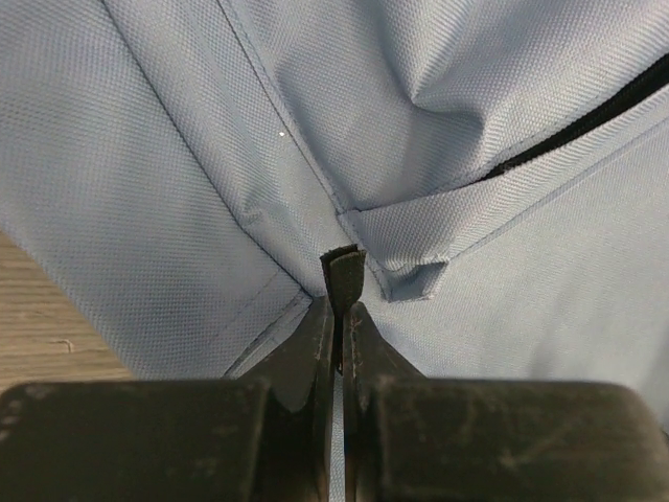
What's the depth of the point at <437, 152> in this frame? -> Around 6.0 in.
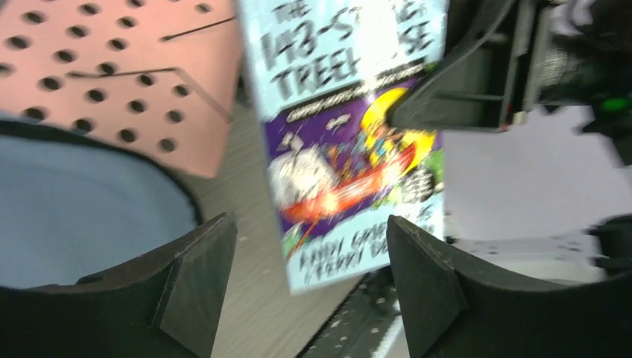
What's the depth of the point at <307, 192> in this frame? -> Around 8.2 in.
